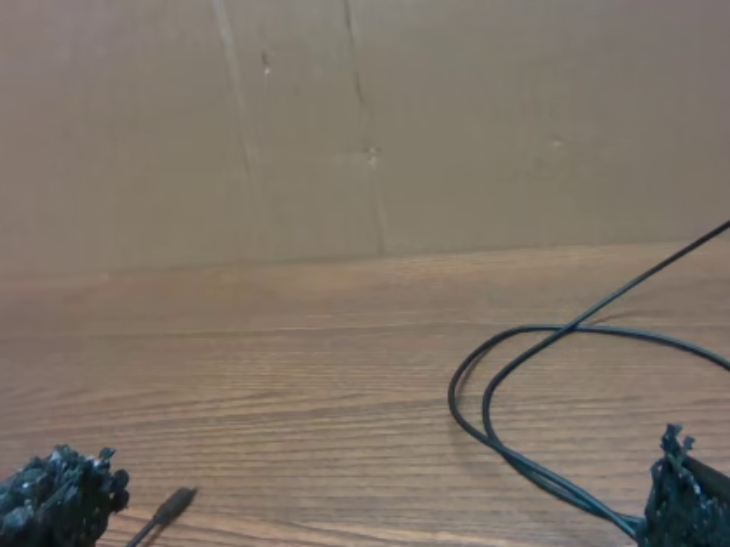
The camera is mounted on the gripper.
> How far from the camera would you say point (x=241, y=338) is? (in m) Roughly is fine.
0.55
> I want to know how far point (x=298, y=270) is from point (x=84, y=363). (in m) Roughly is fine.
0.24
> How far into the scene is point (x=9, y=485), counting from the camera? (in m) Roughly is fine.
0.08
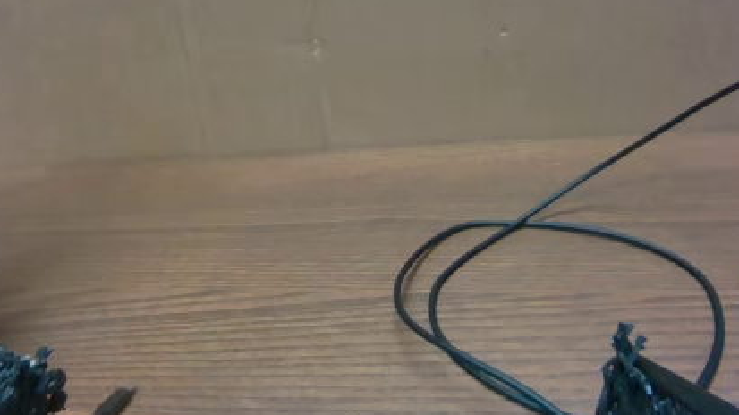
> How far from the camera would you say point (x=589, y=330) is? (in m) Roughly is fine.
0.37
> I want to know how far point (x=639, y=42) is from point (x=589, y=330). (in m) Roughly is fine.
0.32
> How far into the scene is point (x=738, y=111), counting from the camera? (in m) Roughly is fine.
0.58
